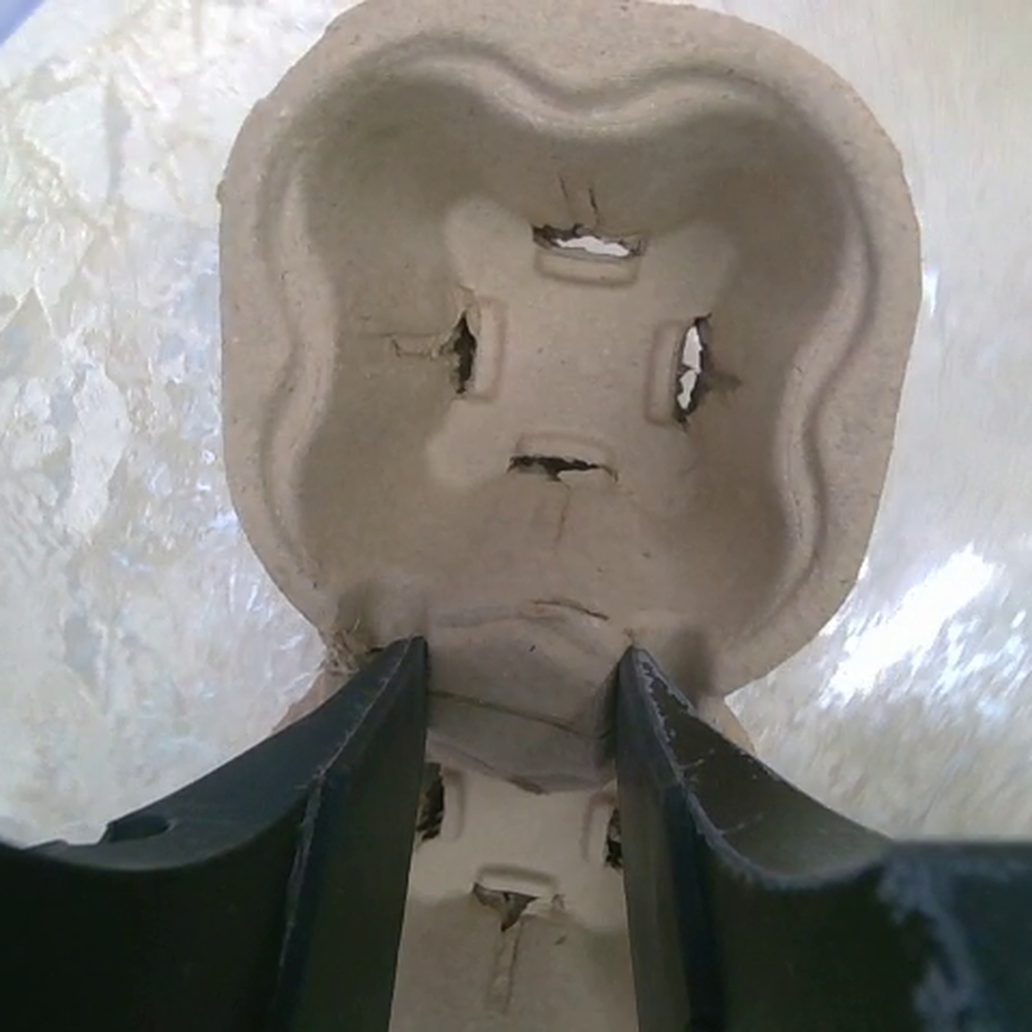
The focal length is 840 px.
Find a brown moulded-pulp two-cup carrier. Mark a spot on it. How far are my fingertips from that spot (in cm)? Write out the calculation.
Where the fingertips would meet: pixel (519, 661), depth ≈ 14.8 cm
Brown moulded-pulp two-cup carrier: pixel (575, 259), depth ≈ 15.9 cm
Ahead = object depth - fingertip depth = 15.9 - 14.8 = 1.1 cm
Right of the fingertips ≈ 1.0 cm
Down from the fingertips ≈ -7.4 cm
Straight-line distance = sqrt(ahead^2 + right^2 + down^2) = sqrt(1.1^2 + 1.0^2 + (-7.4)^2) = 7.5 cm
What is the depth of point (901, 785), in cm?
25.4
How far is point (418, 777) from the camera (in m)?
0.124
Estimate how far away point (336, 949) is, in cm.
7.9
